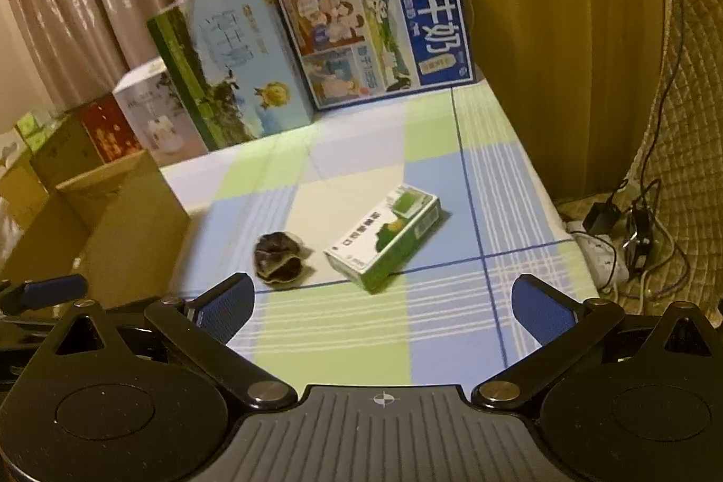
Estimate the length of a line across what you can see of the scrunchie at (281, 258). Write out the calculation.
True size ≈ 5.7 cm
Opposite edges: (273, 232), (284, 285)
Apparent size = sqrt((284 - 273)^2 + (285 - 232)^2) = 54 px
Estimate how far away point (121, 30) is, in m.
1.330
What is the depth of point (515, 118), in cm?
79.0
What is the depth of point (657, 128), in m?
0.664
